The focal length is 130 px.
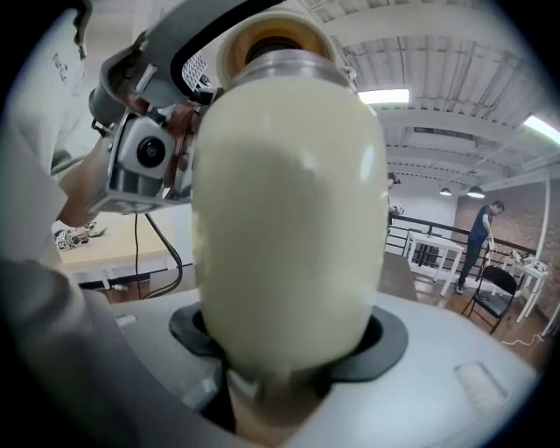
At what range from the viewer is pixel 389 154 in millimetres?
2913

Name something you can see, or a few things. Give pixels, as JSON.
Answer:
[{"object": "cream bottle", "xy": [288, 210]}]

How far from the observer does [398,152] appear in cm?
274.2

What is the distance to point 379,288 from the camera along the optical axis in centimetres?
43.2
